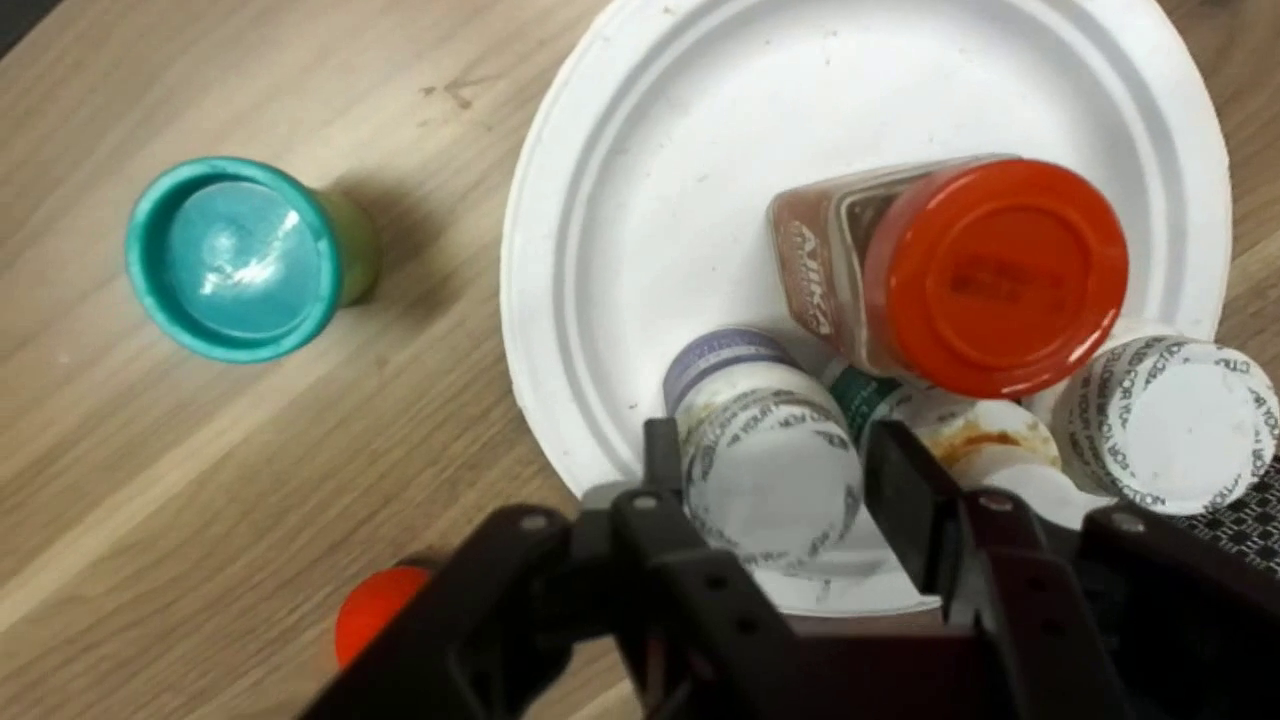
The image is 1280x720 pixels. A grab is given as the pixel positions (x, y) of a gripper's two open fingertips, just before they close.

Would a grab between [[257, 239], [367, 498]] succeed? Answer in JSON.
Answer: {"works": false, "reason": "finger_hits_object"}

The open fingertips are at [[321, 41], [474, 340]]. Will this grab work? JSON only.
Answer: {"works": false, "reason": "slips"}

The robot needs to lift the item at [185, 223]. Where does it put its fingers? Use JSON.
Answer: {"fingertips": [[252, 120], [320, 378]]}

